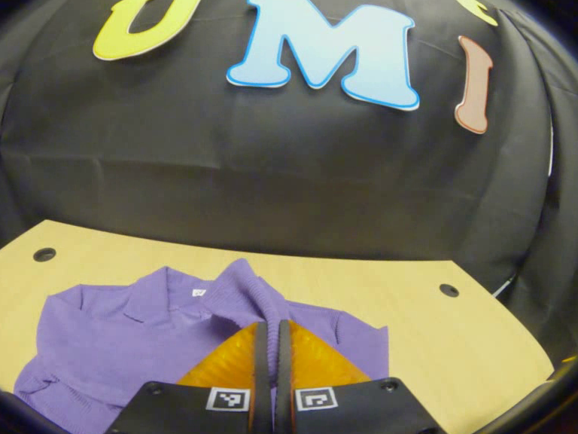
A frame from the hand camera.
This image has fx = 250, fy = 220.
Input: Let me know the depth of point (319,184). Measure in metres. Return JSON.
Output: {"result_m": 0.447}
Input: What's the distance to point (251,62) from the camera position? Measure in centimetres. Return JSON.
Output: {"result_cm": 33.9}
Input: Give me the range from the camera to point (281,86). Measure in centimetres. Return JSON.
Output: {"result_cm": 36.4}
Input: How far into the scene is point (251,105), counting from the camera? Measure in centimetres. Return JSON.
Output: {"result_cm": 37.7}
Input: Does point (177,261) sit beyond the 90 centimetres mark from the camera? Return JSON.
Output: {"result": false}
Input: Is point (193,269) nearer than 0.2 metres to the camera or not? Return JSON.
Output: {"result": false}
